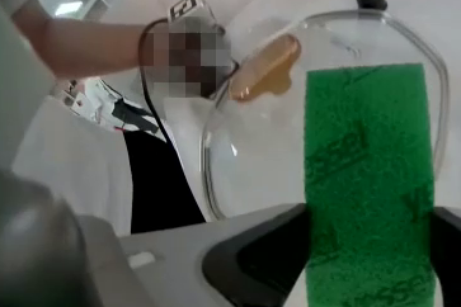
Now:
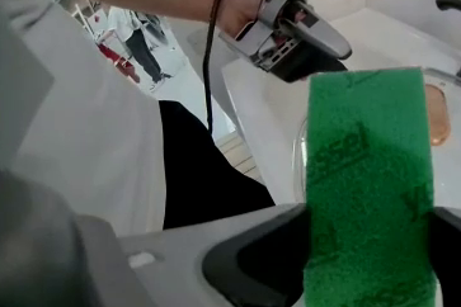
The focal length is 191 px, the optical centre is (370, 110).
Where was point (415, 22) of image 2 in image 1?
out of view
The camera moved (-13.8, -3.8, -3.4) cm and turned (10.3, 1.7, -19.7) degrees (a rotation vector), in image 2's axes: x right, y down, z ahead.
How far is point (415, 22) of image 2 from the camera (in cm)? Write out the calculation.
Match in image 1: out of view, so can't triangulate
Depth by eye: about 44.7 cm
